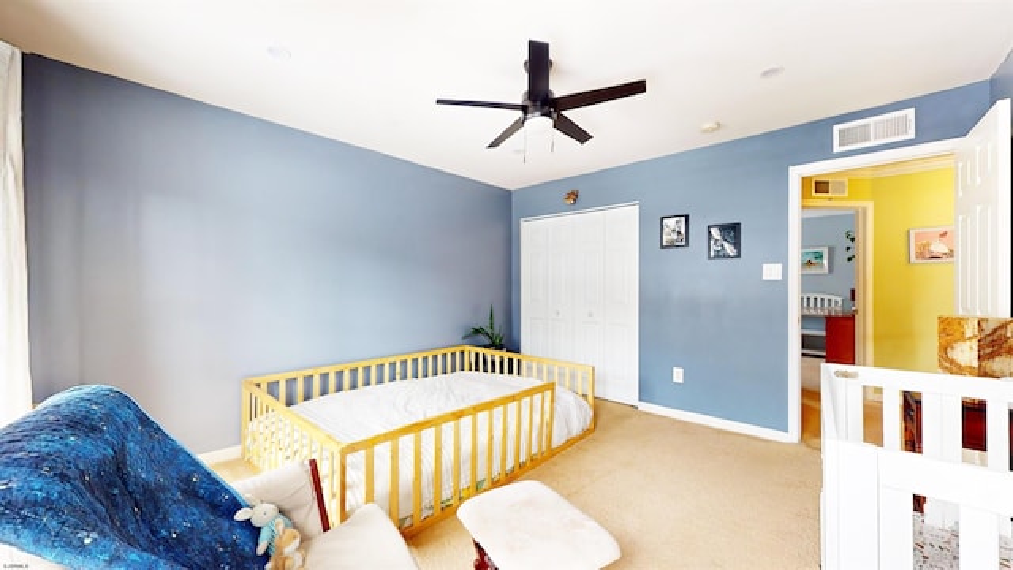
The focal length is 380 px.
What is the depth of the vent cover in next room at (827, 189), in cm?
374.2
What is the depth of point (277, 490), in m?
1.329
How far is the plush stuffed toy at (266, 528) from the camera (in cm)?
113.9
